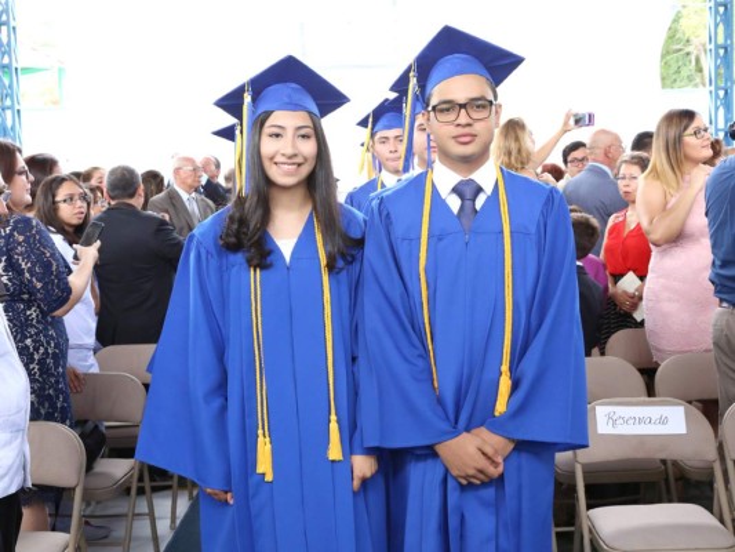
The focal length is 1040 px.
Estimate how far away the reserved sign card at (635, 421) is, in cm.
348.0
